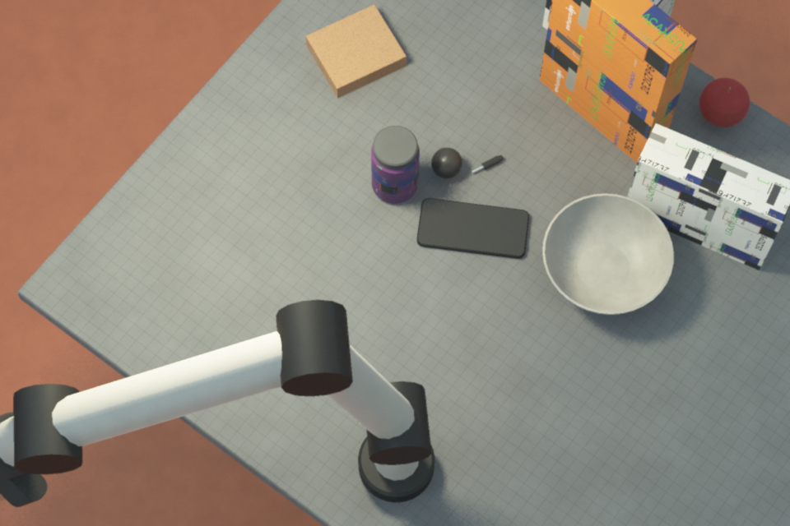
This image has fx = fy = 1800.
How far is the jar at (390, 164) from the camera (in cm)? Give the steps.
Physical size ≈ 6.2 cm
Edge pixels: (371, 164), (418, 164)
Size in the image = 418 - 371 = 47 px
Depth = focal length * physical size / size in the image = 1800 * 6.2 / 47 = 237.4 cm
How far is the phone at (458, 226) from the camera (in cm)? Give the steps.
Physical size ≈ 14.7 cm
Edge pixels: (419, 221), (527, 235)
Size in the image = sqrt((527 - 419)^2 + (235 - 221)^2) = 109 px
Depth = focal length * physical size / size in the image = 1800 * 14.7 / 109 = 242.8 cm
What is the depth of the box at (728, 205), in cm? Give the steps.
Physical size ≈ 19.9 cm
Edge pixels: (636, 165), (779, 227)
Size in the image = sqrt((779 - 636)^2 + (227 - 165)^2) = 156 px
Depth = focal length * physical size / size in the image = 1800 * 19.9 / 156 = 229.6 cm
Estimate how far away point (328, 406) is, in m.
2.352
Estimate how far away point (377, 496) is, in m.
2.293
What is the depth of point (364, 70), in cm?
251.3
